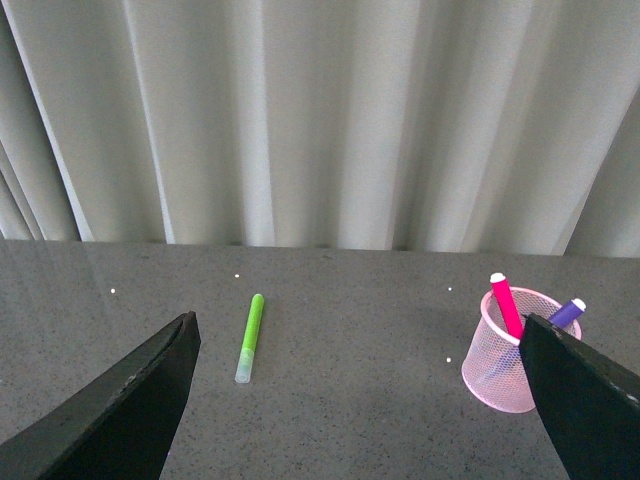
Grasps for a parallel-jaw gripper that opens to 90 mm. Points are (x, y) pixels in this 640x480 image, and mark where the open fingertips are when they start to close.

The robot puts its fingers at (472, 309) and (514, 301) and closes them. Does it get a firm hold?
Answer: Yes

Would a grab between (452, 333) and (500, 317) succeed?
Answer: No

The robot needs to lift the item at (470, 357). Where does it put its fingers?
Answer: [[472, 305], [530, 313]]

